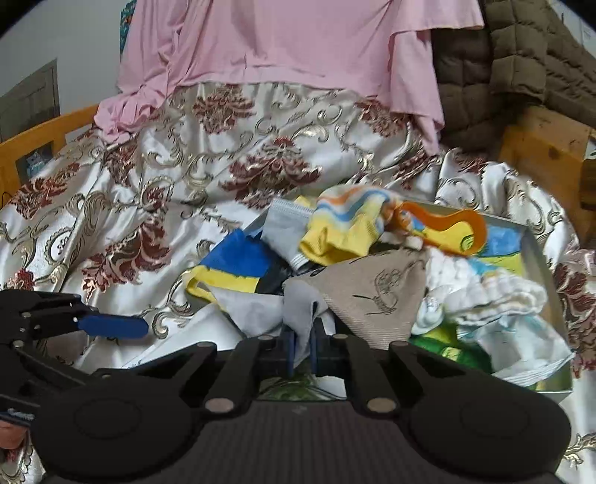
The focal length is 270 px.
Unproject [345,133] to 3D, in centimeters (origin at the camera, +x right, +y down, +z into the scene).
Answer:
(8.6, -24.3, 49.3)

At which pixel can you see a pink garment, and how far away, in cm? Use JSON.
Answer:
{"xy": [298, 44], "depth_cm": 69.3}

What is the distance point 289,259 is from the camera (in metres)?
0.27

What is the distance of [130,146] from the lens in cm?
47.9

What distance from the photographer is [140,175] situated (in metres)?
0.42

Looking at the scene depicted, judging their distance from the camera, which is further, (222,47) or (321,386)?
(222,47)

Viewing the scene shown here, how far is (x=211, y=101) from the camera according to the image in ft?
1.81

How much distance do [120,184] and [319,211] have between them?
1.282ft

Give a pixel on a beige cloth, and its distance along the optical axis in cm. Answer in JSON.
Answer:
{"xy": [376, 293], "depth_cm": 19.3}

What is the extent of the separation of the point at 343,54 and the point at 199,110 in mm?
527

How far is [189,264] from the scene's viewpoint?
311mm

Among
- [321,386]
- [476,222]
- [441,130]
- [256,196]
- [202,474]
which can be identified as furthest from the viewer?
[441,130]

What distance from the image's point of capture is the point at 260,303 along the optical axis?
0.15 meters

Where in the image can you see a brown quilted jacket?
[522, 67]

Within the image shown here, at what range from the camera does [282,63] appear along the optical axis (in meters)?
0.70

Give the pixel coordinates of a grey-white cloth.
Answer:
(298, 317)

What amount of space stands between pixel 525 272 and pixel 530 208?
0.14 metres

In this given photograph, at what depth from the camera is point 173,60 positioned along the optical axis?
695mm

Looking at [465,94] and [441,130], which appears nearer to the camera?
[465,94]

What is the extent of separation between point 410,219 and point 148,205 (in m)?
0.38

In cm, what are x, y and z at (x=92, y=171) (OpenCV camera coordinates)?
(-38.1, -15.9, 37.9)
